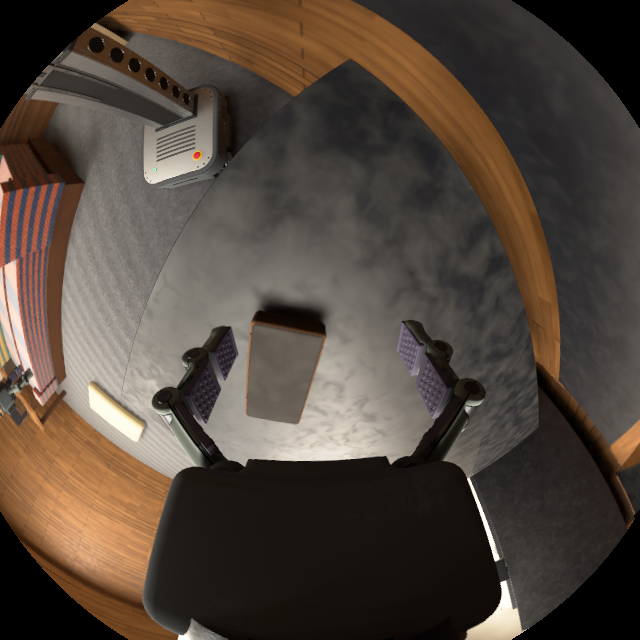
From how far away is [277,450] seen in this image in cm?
38.4

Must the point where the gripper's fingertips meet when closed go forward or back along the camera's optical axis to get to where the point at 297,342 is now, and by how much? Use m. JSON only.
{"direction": "forward", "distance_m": 0.089}

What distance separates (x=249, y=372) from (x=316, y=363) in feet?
0.259

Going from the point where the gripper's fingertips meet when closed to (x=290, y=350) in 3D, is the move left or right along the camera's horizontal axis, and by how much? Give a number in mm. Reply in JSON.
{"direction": "left", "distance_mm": 29}

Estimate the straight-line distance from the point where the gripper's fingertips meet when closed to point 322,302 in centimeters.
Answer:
10.6

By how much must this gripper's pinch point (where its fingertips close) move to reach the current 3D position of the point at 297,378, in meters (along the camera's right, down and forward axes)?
(-0.024, 0.056, 0.113)

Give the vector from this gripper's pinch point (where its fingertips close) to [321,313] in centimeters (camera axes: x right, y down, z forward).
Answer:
(0.4, -1.9, 10.8)

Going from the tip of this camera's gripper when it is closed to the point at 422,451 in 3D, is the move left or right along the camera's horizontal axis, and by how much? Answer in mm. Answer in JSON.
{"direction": "right", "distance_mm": 38}

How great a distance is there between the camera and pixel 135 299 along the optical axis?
3.891 ft

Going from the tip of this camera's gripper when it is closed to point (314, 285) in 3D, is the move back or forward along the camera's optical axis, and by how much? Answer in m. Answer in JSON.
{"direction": "forward", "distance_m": 0.092}

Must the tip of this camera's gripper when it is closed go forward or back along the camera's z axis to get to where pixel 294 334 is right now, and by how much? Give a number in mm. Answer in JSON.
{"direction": "forward", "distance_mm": 84}

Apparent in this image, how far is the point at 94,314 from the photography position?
3.970 ft

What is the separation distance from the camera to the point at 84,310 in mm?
1184

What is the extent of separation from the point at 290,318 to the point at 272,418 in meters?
0.151

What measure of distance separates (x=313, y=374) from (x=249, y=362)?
0.074 metres

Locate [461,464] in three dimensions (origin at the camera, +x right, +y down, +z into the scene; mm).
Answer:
(460, 470, 521)

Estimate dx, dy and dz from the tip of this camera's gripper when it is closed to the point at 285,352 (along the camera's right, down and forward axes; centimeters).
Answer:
(-3.4, 2.3, 9.4)

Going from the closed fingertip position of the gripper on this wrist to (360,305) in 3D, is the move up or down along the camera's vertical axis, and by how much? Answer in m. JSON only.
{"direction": "up", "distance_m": 0.027}

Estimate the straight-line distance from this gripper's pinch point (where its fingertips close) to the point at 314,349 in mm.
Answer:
96

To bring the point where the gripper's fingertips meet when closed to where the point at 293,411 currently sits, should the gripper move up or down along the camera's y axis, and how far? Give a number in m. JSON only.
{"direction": "down", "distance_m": 0.110}
